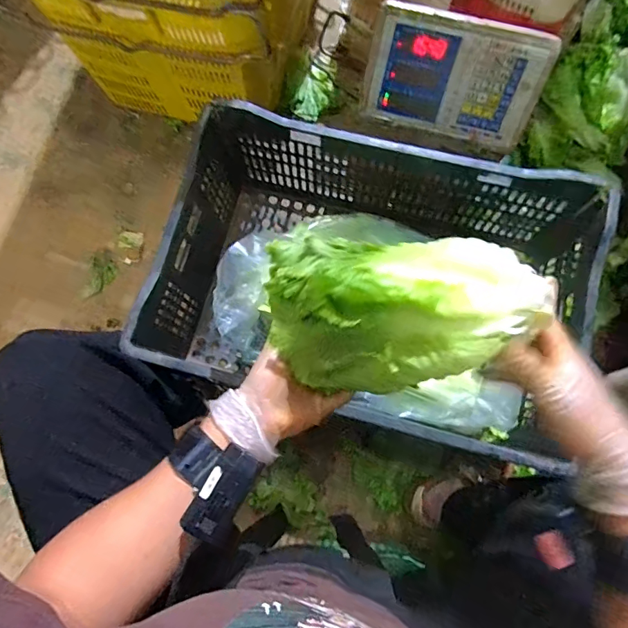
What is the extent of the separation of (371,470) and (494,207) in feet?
1.67

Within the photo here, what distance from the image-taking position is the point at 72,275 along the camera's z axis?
985mm

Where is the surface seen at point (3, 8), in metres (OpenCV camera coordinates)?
(-0.779, -0.767, 1.088)

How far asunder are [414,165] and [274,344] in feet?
1.41

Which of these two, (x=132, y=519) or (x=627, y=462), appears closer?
(x=627, y=462)

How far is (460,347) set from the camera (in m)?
0.29

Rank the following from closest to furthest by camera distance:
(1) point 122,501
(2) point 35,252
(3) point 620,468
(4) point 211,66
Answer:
(3) point 620,468 < (1) point 122,501 < (4) point 211,66 < (2) point 35,252

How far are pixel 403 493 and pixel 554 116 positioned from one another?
31.17 inches

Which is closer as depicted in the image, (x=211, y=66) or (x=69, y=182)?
(x=211, y=66)

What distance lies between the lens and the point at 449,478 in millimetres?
728

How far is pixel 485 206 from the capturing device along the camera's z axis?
701 mm

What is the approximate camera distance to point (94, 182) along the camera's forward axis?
100.7cm

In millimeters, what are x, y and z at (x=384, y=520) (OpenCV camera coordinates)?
(130, 382, 802)

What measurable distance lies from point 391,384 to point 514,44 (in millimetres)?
503

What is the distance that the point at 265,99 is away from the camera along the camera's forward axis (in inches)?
34.75

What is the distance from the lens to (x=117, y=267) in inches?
36.48

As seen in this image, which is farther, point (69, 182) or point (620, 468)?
point (69, 182)

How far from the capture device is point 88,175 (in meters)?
1.01

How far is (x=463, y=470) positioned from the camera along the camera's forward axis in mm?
716

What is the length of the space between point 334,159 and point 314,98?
1.296 ft

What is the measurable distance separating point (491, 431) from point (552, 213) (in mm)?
359

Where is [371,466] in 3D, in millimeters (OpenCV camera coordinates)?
(106, 282, 802)

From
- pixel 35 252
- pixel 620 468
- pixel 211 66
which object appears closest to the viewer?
pixel 620 468
